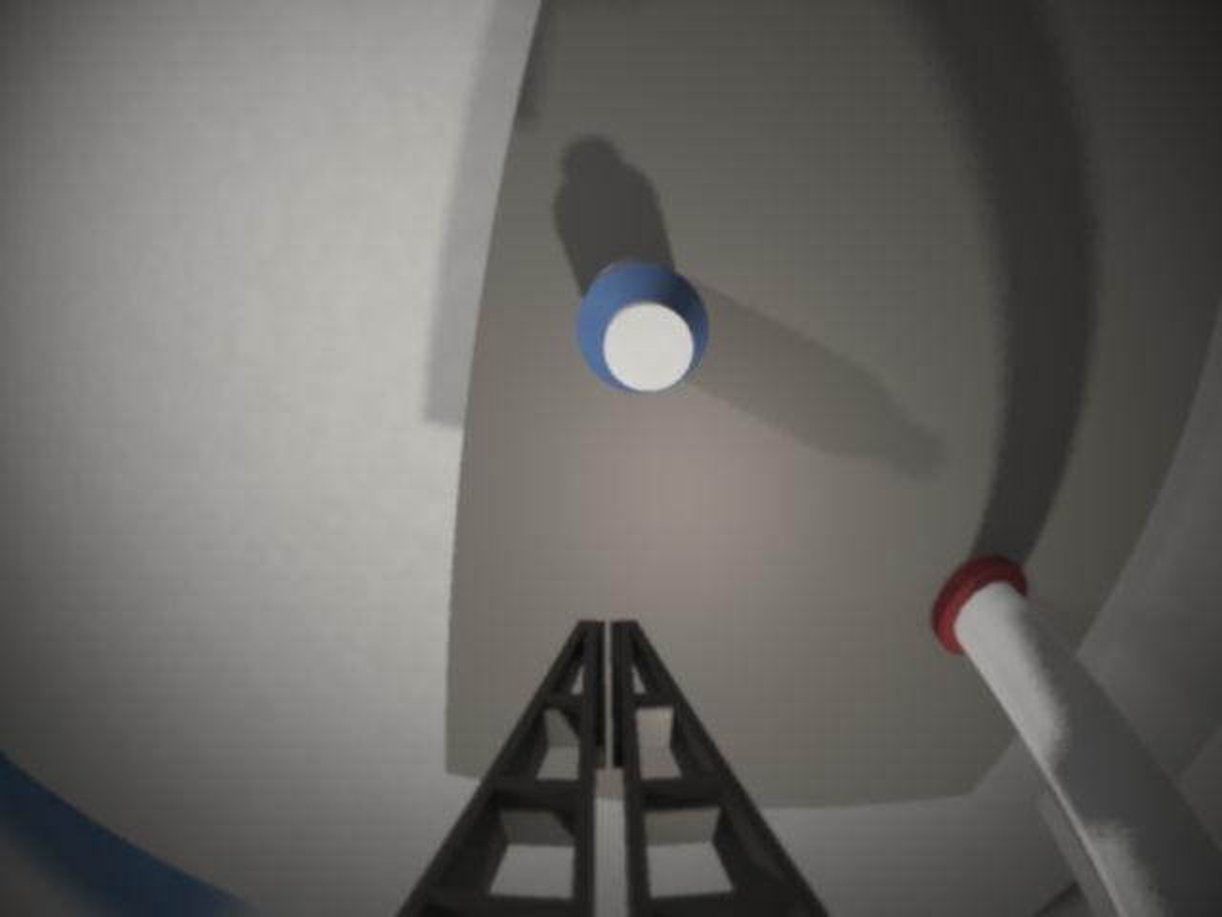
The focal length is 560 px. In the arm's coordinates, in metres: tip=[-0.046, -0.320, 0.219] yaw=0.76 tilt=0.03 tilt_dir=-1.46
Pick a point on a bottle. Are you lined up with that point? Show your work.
Bottle: pixel (642, 329)
Going straight down, the gripper lands at: (612, 369)
Error right in the picture ≈ 0.012 m
Error up in the picture ≈ 0.044 m
Picture right, in the arm's axes = (cos(yaw), sin(yaw)) = (cos(0.76), sin(0.76)) = (0.725, 0.689)
Picture up, in the arm's axes = (-sin(yaw), cos(yaw)) = (-0.689, 0.725)
Move = error right · picture right + error up · picture up = 0.012 · (0.725, 0.689) + 0.044 · (-0.689, 0.725) = (-0.022, 0.040) m
Goal = tip + move = (-0.046, -0.320) + (-0.022, 0.040) = (-0.068, -0.280) m
Distance to move = √((-0.022)² + 0.040²) = 0.046 m
Lined up (within 0.02 m)? 0.046 ≥ 0.02, so no
